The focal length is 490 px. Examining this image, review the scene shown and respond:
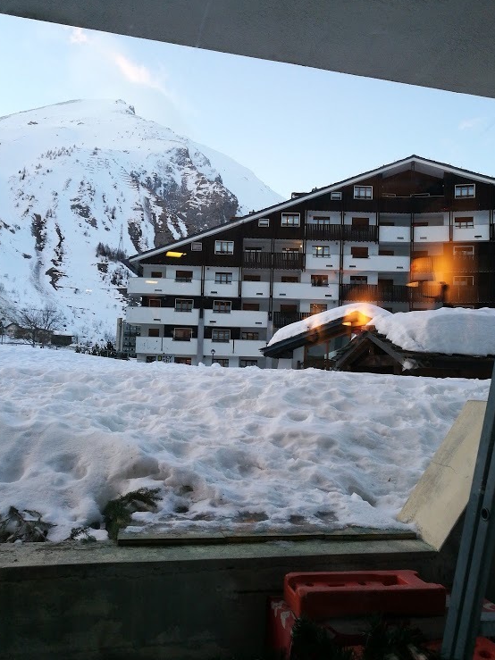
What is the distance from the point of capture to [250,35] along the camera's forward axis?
3.22m

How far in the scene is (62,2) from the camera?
2983mm

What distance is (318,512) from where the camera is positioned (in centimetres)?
360

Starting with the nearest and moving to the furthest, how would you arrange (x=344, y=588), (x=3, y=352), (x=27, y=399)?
1. (x=344, y=588)
2. (x=27, y=399)
3. (x=3, y=352)

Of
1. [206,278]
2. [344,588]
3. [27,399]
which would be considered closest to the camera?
[344,588]

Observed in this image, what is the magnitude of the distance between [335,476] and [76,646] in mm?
2425

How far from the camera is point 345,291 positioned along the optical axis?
118ft

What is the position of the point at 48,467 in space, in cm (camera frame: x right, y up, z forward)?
(-162, -112, 396)

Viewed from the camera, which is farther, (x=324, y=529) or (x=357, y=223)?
(x=357, y=223)

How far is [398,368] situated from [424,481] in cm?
1223

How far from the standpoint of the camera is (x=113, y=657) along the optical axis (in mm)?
2510

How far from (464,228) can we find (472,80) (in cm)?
3544

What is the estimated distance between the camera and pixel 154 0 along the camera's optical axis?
2.92 meters

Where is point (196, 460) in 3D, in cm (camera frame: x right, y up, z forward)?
(-45, -115, 432)

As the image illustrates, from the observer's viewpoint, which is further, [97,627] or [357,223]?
[357,223]

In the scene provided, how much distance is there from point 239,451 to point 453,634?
8.84 ft

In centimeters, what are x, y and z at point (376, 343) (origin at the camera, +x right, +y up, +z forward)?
(405, -42, 1549)

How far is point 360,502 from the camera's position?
3.81 metres

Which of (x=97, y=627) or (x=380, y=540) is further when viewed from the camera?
(x=380, y=540)

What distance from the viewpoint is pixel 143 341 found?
113 feet

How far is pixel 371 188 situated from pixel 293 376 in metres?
31.5

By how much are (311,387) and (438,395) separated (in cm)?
180

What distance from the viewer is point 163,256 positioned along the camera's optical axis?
3570 centimetres
